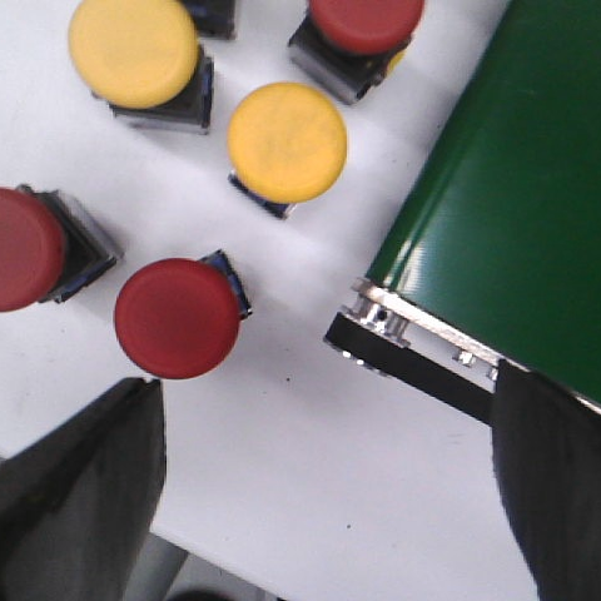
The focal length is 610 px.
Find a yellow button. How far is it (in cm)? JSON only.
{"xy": [133, 46], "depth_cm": 18.7}
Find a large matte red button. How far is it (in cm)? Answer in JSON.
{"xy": [361, 25], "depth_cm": 19.7}
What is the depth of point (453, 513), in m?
0.281
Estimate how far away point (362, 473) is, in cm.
27.6
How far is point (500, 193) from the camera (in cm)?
20.5
